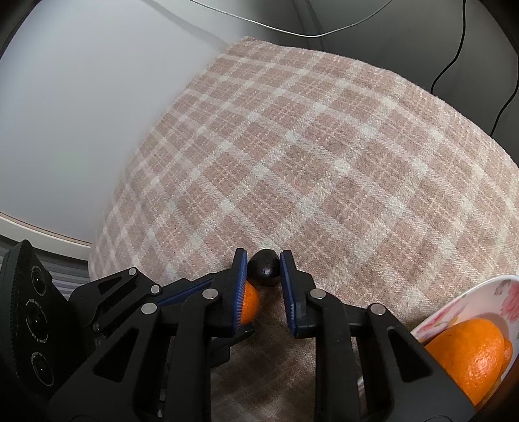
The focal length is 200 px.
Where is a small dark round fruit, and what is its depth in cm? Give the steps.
Position in the image: (263, 268)
Edges: (263, 249), (263, 286)
Span in the image = 286 − 249 = 37 px
True span ≈ 2.3 cm
Depth = focal length × true span ÷ span in the image = 200 × 2.3 ÷ 37 = 12.4 cm
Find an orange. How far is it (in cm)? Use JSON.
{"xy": [250, 305], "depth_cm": 10.8}
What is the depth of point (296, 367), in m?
0.10
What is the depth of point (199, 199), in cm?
17.0
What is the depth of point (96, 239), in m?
0.23
